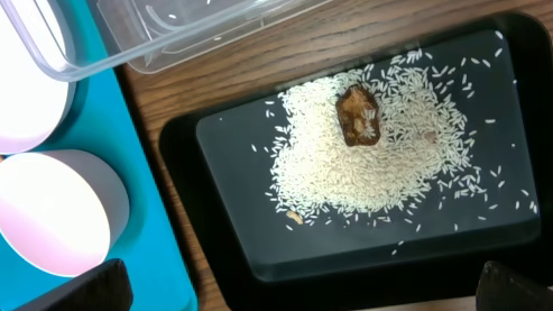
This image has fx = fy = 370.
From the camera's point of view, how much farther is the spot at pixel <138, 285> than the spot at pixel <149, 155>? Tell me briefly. The spot at pixel <138, 285> is 5.7 cm farther back.
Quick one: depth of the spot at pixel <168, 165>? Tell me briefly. About 29.1 cm.
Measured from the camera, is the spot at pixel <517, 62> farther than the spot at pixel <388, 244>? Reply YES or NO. NO
